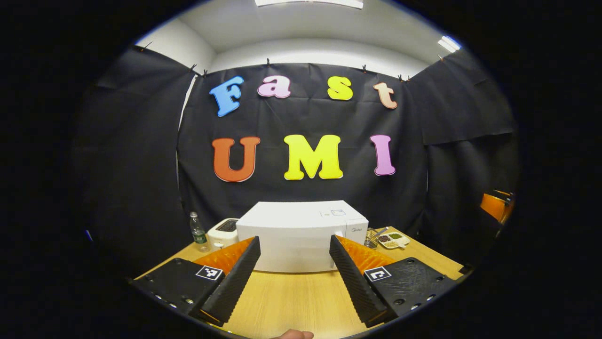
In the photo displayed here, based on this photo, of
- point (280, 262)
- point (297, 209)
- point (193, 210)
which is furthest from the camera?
point (193, 210)

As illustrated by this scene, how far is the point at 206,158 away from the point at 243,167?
247 millimetres

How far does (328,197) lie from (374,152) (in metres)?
0.412

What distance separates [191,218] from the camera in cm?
46.2

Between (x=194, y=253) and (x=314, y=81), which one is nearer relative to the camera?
(x=194, y=253)

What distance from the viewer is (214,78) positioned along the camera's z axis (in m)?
0.794

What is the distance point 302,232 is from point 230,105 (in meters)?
0.919

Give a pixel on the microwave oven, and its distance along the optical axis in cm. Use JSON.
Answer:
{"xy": [301, 235], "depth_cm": 37.1}

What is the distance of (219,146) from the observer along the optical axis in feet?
2.577

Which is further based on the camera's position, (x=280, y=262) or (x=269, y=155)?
(x=269, y=155)

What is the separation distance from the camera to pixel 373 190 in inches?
31.52

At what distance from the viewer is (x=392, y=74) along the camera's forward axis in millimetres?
807

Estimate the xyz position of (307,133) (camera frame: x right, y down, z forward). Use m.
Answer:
(0.051, -0.250, 0.843)

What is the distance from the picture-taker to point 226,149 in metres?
0.792

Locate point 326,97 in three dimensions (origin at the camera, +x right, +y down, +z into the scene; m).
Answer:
(0.178, -0.540, 0.851)

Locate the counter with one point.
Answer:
(291, 301)

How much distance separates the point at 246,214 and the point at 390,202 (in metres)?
0.808

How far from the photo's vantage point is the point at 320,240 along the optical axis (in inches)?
14.75

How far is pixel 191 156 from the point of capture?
74.2 cm
